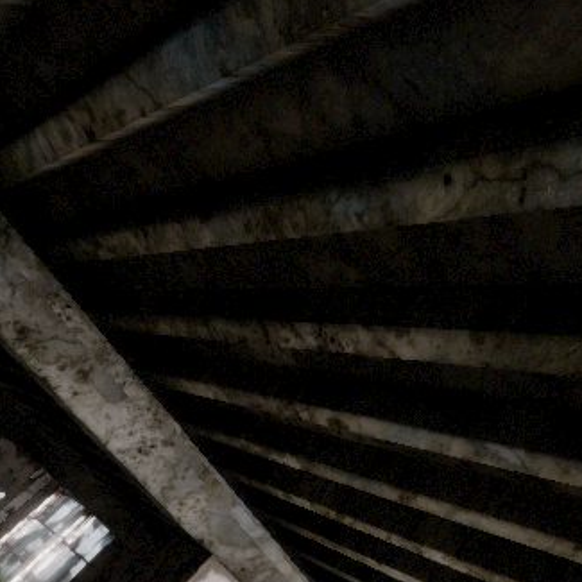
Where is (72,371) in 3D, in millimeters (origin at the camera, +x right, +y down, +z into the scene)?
(-1312, 528, 3834)

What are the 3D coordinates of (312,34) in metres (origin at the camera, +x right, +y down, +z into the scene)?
(0.07, -0.61, 1.50)

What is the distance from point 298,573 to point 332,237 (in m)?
3.54

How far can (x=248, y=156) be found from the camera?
226 centimetres

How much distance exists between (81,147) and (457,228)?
1757mm

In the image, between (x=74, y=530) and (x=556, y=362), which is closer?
(x=556, y=362)

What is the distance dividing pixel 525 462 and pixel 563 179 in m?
1.13

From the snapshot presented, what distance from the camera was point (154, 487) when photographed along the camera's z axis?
4142 millimetres

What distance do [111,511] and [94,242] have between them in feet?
26.0

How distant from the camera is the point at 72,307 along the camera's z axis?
372cm

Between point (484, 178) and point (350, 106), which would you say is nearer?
point (484, 178)

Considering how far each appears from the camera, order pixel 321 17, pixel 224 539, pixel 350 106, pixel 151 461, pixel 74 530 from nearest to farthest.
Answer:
pixel 321 17
pixel 350 106
pixel 151 461
pixel 224 539
pixel 74 530

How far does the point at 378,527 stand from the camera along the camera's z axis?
3.27 metres

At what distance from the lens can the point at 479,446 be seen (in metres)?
2.04

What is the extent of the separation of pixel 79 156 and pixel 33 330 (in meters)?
1.21

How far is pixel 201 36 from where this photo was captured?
1785 millimetres

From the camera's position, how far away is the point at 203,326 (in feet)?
10.2

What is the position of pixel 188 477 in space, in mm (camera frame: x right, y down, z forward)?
(-711, 1359, 4202)

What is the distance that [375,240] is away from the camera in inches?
79.8

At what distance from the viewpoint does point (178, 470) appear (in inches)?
164

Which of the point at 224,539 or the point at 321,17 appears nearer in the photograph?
the point at 321,17

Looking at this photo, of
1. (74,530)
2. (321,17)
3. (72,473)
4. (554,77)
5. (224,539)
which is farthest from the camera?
(74,530)

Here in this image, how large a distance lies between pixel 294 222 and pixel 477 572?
81.8 inches
